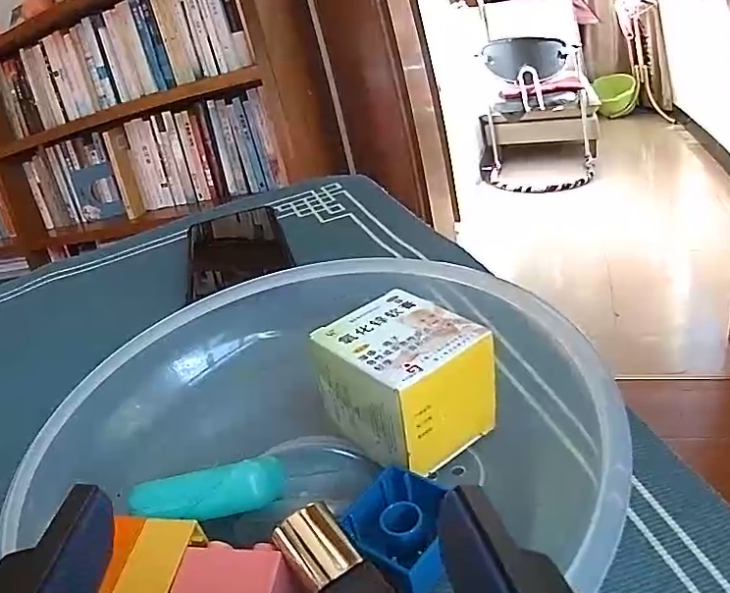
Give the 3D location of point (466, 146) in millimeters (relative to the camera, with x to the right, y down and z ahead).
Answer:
(514, -739, 2914)

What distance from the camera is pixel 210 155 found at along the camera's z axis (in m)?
1.18

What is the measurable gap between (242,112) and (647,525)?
108.5 centimetres

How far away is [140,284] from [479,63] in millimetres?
2798

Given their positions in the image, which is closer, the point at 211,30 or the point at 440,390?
the point at 440,390

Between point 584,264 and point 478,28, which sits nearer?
point 584,264

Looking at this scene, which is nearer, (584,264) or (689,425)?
(689,425)

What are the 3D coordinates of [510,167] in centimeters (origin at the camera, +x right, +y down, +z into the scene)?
(80.0, -69.9, 317.0)

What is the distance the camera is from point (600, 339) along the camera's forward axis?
5.279 ft

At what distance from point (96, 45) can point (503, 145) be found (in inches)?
103.59

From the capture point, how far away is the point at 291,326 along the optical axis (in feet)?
0.94

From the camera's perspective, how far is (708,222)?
7.161 feet

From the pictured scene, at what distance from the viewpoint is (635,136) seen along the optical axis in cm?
341.7

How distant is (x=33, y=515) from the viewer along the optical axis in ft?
0.63

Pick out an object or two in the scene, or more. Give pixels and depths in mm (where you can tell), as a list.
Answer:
- yellow box [403, 396]: 185 mm
- teal capsule [203, 489]: 187 mm
- clear plastic bowl [580, 513]
- gold cap [316, 547]: 158 mm

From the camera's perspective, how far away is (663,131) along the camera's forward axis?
3.47 metres

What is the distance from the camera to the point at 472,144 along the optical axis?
9.895 feet

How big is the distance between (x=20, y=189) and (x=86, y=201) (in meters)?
0.22
